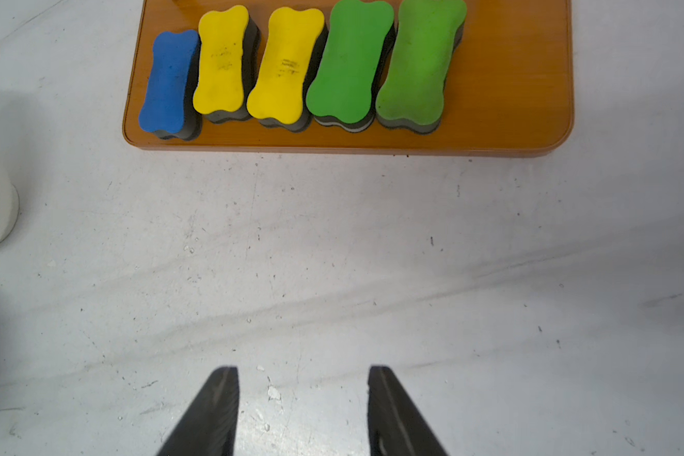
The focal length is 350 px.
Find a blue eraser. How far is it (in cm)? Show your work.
Location: (168, 116)
Opposite edges: (170, 32), (170, 138)
Size in the image = 138 - 32 = 106 px
Physical size ~ 7.5 cm
Distance = focal length * physical size / size in the image = 350 * 7.5 / 106 = 24.8 cm
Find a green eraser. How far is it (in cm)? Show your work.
Location: (430, 19)
Opposite edges: (392, 54), (448, 68)
Size in the image = sqrt((448 - 392)**2 + (68 - 54)**2) = 58 px
Physical size ~ 3.1 cm
Distance = focal length * physical size / size in the image = 350 * 3.1 / 58 = 18.7 cm
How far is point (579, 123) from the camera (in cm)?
19.4
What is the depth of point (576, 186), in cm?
18.9
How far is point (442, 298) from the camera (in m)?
0.197
